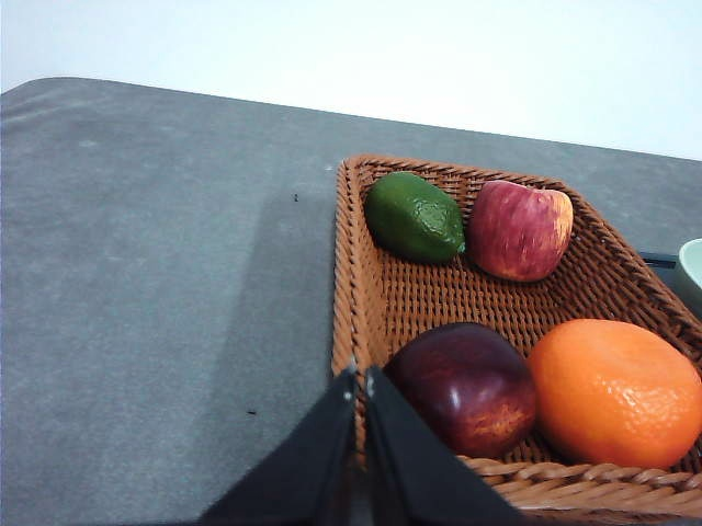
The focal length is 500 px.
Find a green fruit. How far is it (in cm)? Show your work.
Location: (416, 217)
Edge pixels: (368, 191), (464, 251)
Apparent size = sqrt((464 - 368)**2 + (251 - 191)**2) = 113 px
Physical size ~ 8.4 cm
Distance from the camera = focal length * physical size / apparent size = 500 * 8.4 / 113 = 37.2 cm
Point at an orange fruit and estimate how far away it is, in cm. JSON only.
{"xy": [614, 390], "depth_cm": 21.2}
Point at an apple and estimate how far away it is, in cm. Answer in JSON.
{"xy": [521, 229], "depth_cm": 33.5}
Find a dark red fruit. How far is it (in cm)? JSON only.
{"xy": [466, 386], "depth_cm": 20.0}
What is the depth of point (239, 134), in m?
0.58
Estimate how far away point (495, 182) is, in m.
0.36
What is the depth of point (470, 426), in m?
0.20
